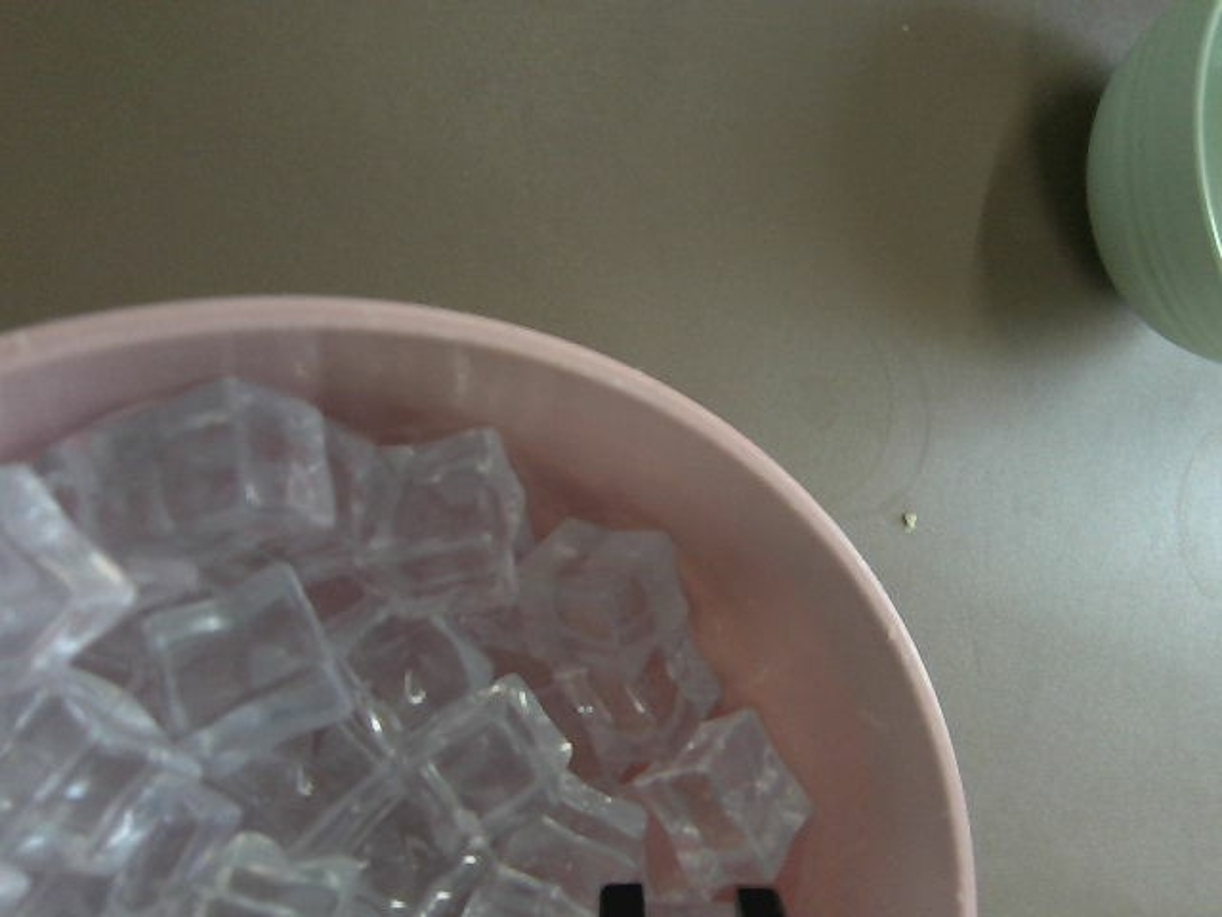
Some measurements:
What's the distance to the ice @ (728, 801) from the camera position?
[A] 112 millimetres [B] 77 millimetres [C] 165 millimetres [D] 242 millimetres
C
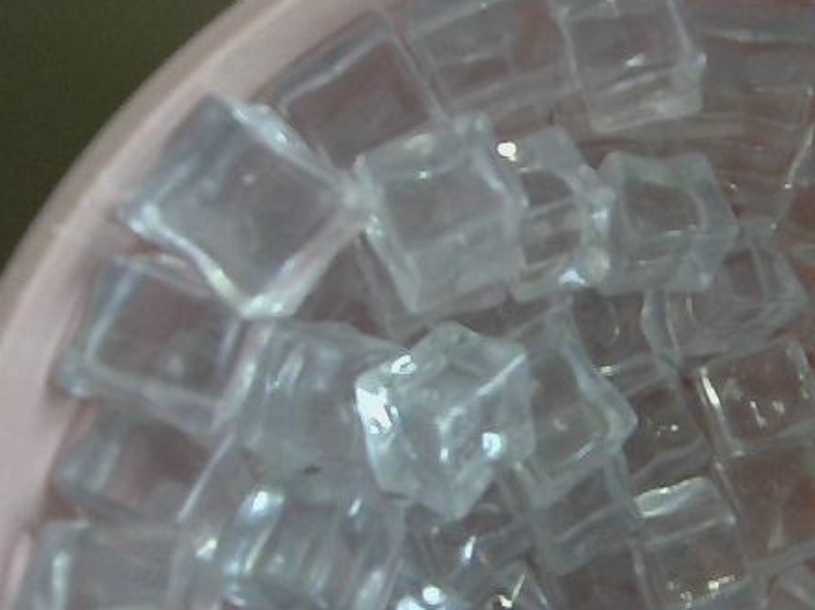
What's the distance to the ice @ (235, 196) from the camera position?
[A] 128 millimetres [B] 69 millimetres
A
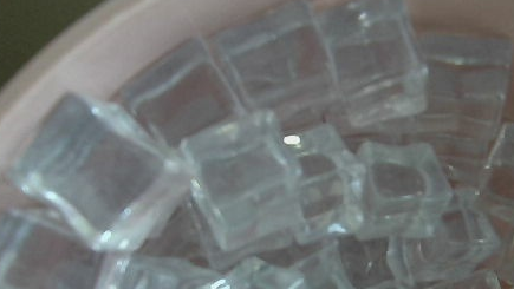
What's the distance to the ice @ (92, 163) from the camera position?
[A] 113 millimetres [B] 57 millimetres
A
